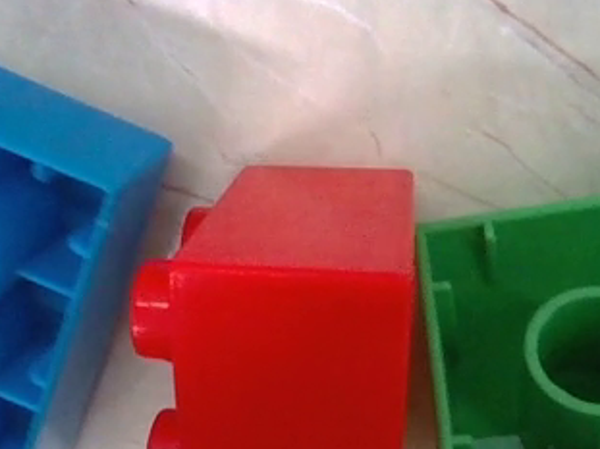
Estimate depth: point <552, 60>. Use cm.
Maybe 8.2 centimeters.
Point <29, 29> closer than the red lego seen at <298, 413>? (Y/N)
N
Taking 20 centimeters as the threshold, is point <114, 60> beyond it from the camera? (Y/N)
N
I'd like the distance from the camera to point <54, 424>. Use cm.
The depth is 8.6 centimeters.
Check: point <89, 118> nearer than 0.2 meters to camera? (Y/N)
Y
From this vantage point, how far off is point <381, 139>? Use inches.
The depth is 3.4 inches.
